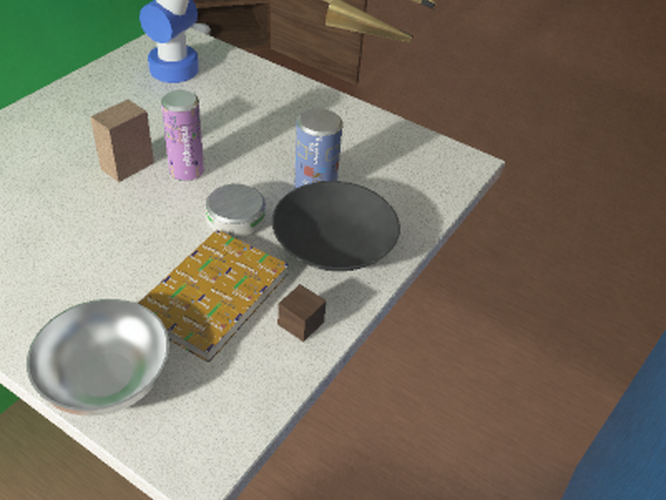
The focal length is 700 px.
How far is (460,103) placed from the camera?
8.224 ft

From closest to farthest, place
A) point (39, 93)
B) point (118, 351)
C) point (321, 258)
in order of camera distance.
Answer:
point (118, 351) → point (321, 258) → point (39, 93)

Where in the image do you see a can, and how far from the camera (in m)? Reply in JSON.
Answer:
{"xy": [183, 135], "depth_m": 1.008}

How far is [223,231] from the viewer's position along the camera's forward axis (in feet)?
3.23

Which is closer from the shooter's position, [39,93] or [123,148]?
[123,148]

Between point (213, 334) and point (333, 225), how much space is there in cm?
26.6

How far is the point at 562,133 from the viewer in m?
2.42

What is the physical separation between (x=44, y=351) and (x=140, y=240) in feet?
0.75

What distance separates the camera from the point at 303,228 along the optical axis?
1.01m

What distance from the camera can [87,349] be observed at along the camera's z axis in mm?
836

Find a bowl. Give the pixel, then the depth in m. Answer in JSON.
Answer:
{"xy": [98, 357], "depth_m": 0.831}

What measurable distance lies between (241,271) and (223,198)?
0.13m

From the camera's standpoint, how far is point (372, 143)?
1.18 metres

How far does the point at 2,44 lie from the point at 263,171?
0.47 m

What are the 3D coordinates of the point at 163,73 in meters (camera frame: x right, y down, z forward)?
(-0.302, -0.313, 1.244)

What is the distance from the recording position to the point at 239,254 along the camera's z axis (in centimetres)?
94.5

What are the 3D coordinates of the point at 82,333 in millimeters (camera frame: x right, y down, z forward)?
(-301, 99, 838)

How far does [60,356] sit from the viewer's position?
2.679ft

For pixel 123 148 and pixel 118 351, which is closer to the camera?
pixel 118 351
